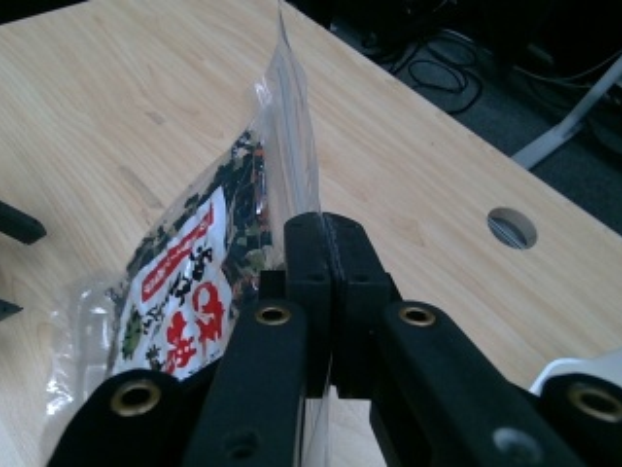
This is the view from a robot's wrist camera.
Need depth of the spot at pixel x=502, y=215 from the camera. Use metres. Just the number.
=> 0.426
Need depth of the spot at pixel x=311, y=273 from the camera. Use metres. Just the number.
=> 0.084
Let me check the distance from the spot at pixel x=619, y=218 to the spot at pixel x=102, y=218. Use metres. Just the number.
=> 1.482
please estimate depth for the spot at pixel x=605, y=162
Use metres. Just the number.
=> 1.474
